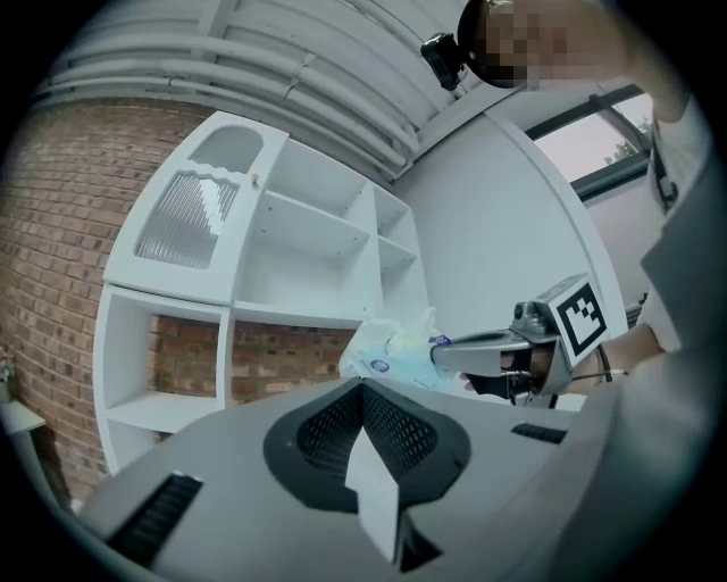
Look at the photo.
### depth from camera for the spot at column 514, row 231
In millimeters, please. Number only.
716

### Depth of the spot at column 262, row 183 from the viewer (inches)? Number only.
14.9

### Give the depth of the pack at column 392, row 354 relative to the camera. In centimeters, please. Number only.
19.0

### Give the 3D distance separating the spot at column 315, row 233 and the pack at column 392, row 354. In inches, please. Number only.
20.9

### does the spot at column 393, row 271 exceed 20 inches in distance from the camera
Yes.

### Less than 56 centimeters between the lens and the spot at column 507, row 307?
No.

